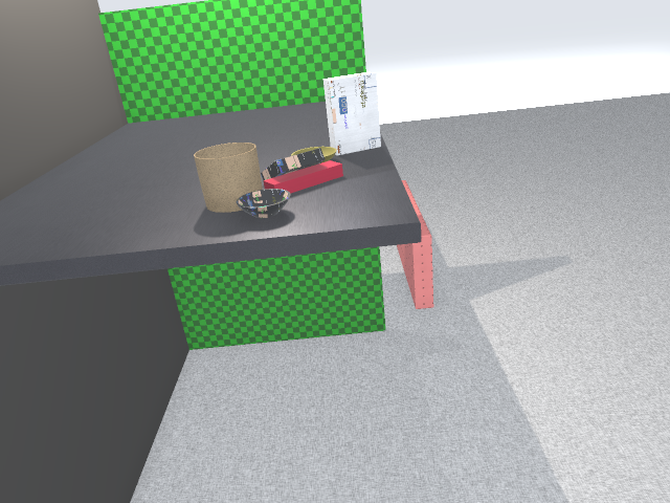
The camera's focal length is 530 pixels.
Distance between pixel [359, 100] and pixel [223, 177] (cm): 36.8
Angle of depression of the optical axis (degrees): 25
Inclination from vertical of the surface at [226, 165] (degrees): 0
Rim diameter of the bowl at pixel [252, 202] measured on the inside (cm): 7.5
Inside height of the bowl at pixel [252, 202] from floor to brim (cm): 2.3
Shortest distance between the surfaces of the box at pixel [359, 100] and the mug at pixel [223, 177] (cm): 20.8
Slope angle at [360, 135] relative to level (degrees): 90
